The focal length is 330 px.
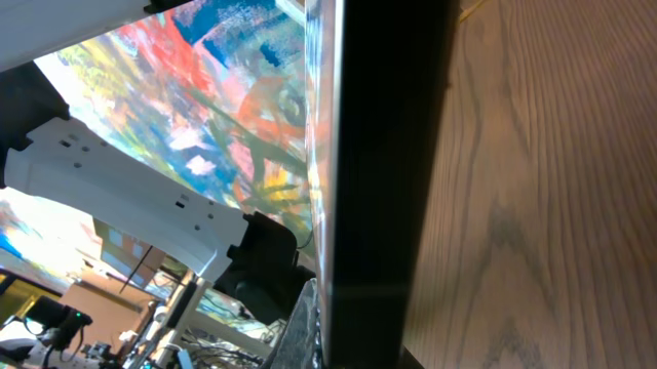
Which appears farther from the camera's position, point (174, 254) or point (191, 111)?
point (191, 111)

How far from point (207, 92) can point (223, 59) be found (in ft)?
0.485

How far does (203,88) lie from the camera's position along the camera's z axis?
992mm

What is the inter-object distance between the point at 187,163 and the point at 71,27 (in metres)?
1.199

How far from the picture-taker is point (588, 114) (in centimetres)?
27.6

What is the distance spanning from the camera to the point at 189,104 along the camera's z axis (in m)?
1.061

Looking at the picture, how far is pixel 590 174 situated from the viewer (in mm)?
246

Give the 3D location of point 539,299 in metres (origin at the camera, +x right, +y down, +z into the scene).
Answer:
(0.147, 0.080, 0.227)

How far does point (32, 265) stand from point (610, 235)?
502.3 cm

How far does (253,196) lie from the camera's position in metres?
1.367

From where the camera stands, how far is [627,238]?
203 millimetres

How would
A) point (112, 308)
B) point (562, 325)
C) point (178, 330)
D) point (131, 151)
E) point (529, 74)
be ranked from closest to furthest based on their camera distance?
1. point (562, 325)
2. point (529, 74)
3. point (178, 330)
4. point (131, 151)
5. point (112, 308)

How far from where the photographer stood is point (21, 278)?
4.017 m

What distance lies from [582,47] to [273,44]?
65.1 cm

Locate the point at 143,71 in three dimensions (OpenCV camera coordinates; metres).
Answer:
(-0.556, -0.342, 1.010)

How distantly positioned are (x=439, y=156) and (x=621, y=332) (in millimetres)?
283

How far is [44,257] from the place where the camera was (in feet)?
11.011

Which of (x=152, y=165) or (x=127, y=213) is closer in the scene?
(x=127, y=213)

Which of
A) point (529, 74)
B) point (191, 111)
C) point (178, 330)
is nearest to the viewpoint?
point (529, 74)

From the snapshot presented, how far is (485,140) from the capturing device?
0.375 metres

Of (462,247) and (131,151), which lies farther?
(131,151)

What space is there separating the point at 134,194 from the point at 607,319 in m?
0.351

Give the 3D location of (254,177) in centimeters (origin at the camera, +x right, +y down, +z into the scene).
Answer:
(-27.0, -1.9, 126.4)
